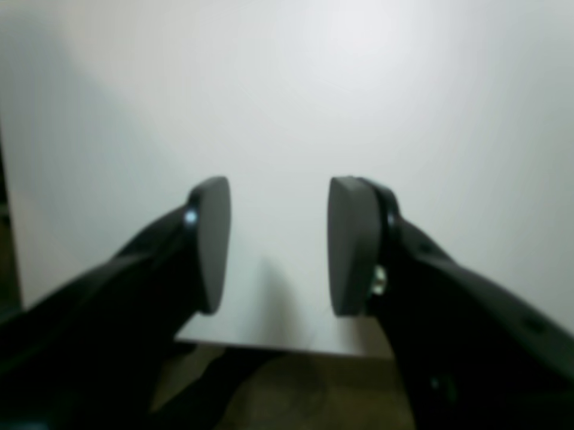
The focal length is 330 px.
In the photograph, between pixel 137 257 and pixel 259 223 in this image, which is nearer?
pixel 137 257

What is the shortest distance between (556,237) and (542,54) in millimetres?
81

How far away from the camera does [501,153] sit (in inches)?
5.93

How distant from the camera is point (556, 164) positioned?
0.144 meters

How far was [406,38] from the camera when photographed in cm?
16.1

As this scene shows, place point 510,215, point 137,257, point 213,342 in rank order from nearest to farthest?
point 137,257 → point 510,215 → point 213,342

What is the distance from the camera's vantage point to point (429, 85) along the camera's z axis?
0.159m

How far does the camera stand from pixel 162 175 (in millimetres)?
216

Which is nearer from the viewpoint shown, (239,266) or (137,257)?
(137,257)

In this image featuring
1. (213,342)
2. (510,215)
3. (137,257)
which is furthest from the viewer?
(213,342)

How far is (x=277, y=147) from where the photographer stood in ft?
0.611

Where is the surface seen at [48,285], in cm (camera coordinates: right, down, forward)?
(-19.9, 5.9, 26.6)

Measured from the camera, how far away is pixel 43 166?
255 mm

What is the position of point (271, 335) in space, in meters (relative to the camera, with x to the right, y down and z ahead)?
(-0.009, 0.074, 0.197)

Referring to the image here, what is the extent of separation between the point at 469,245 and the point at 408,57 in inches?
3.80

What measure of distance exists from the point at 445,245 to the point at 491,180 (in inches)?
1.45

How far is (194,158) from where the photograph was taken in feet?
0.676

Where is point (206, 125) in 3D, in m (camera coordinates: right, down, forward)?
(-0.050, -0.056, 0.202)

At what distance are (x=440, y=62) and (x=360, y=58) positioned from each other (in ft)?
0.126

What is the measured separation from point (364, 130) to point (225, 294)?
129 mm

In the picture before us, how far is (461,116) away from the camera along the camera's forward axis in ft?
0.510

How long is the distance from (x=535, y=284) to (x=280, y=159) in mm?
139

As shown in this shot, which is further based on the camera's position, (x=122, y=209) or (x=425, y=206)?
(x=122, y=209)
